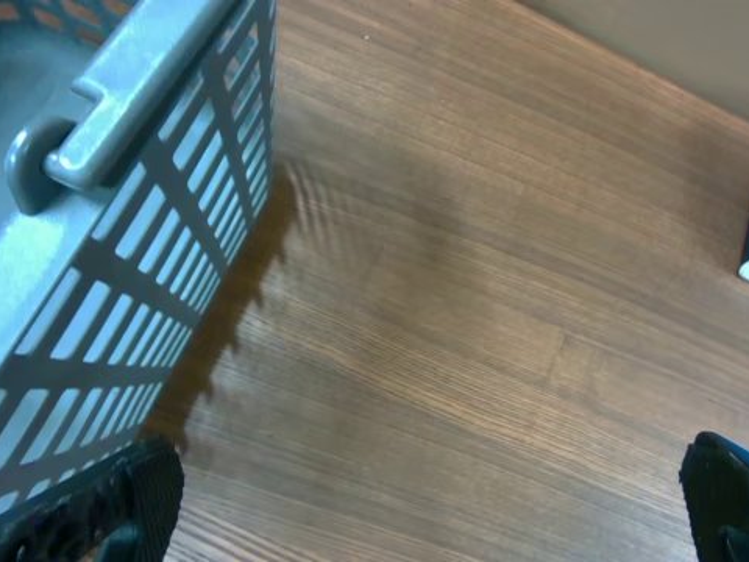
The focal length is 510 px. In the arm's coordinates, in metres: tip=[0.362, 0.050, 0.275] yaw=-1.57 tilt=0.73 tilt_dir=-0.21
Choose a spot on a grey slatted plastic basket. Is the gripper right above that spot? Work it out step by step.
Grey slatted plastic basket: at (116, 130)
Where the gripper would land: (360, 425)
Offset right in the picture: about -0.067 m
Offset up in the picture: about 0.067 m
Picture right, in the arm's axes = (cos(yaw), sin(yaw)) = (cos(-1.57), sin(-1.57)) = (0.001, -1.000)
Picture up, in the arm's axes = (-sin(yaw), cos(yaw)) = (1.000, 0.001)
Move = offset right * picture right + offset up * picture up = -0.067 * (0.001, -1.000) + 0.067 * (1.000, 0.001) = (0.067, 0.067) m
New position = tip + move = (0.362, 0.050) + (0.067, 0.067) = (0.429, 0.117) m
Length of the move = sqrt(0.067^2 + 0.067^2) = 0.095 m
Lined up (within 0.02 m)? 0.095 >= 0.02, so no
